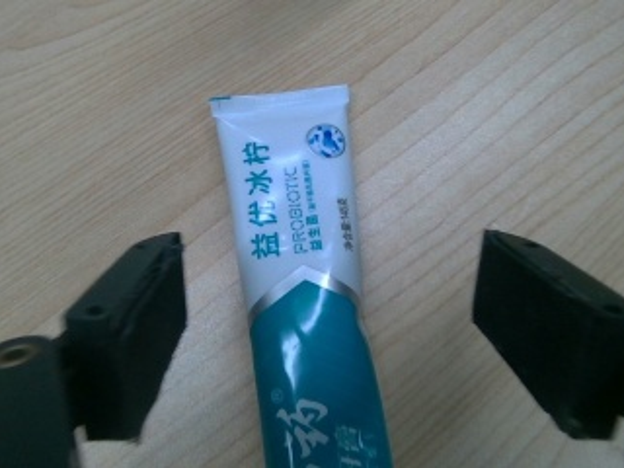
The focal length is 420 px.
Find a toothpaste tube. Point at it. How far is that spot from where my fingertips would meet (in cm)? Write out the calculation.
Where the fingertips would meet: at (323, 262), depth ≈ 11.4 cm
Toothpaste tube: at (281, 131), depth ≈ 13.6 cm
Ahead = object depth - fingertip depth = 13.6 - 11.4 = 2.2 cm
Right of the fingertips ≈ -1.1 cm
Down from the fingertips ≈ -4.0 cm
Total distance = sqrt(ahead^2 + right^2 + down^2) = sqrt(2.2^2 + (-1.1)^2 + (-4.0)^2) = 4.7 cm
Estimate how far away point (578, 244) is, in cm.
13.0
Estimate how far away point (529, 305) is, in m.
0.079
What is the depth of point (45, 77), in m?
0.165
